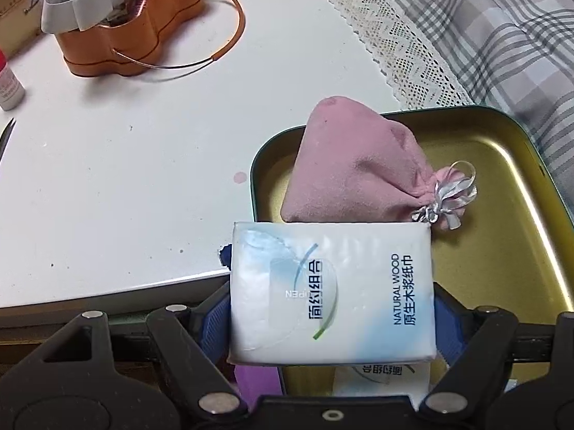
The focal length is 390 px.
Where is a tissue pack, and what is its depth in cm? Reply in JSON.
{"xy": [315, 292], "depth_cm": 11.6}
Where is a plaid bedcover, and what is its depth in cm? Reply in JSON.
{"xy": [564, 29], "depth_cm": 26.6}
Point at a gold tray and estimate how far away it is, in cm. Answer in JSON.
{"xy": [516, 255], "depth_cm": 24.0}
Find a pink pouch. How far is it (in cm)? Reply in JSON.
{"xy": [361, 167], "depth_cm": 21.3}
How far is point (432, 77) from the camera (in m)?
0.33
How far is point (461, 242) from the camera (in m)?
0.24
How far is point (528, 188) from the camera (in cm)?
26.0
